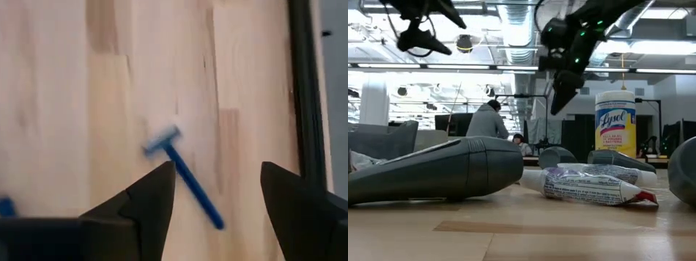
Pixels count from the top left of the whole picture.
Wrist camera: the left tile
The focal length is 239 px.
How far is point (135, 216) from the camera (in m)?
0.060
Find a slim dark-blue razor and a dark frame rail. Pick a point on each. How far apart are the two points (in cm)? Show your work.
Slim dark-blue razor: at (184, 177), depth ≈ 24.5 cm
Dark frame rail: at (305, 92), depth ≈ 27.4 cm
Difference in the image plane ≈ 16.7 cm
Depth difference = 27.4 - 24.5 = 2.9 cm
Distance = √(difference in the image plane² + depth difference²) = √(16.7² + 2.9²) = 16.9 cm
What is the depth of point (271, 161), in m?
0.272
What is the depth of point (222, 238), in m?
0.252
